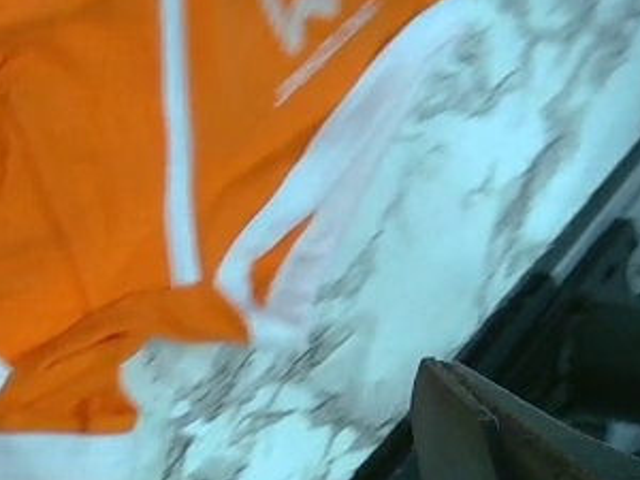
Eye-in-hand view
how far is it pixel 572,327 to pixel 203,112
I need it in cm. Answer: 27.6cm
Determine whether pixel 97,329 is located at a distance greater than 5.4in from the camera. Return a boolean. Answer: true
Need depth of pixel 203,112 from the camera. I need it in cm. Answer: 26.3cm
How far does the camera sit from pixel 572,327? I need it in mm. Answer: 462mm
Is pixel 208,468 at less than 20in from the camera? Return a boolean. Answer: true
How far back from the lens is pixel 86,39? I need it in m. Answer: 0.226m
